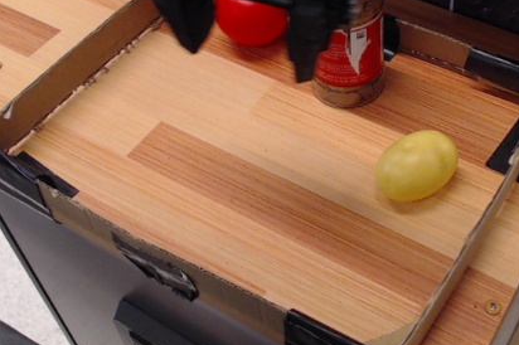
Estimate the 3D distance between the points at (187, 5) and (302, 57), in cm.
5.9
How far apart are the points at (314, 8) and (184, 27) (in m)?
0.073
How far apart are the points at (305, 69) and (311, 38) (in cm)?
2.4
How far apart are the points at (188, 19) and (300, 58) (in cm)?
5.7
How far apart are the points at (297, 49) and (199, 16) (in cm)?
6.0
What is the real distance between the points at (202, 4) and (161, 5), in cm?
2.6
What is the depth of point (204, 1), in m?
0.363
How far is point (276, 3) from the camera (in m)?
0.327
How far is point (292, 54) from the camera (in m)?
0.337
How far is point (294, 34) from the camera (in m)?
0.324
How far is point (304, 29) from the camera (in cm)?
32.0
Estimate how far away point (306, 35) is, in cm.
32.2
